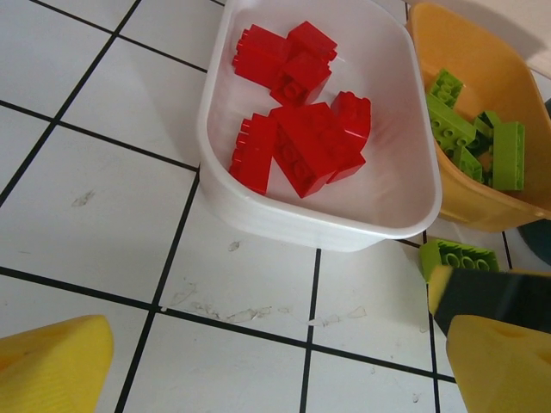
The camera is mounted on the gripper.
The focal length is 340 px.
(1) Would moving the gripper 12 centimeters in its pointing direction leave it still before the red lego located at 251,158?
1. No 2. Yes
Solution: 2
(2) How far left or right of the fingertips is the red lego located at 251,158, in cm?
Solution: left: 1.7 centimeters
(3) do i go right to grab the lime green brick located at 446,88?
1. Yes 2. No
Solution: 1
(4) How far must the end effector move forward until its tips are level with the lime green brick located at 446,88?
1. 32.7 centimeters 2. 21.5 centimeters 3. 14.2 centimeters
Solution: 1
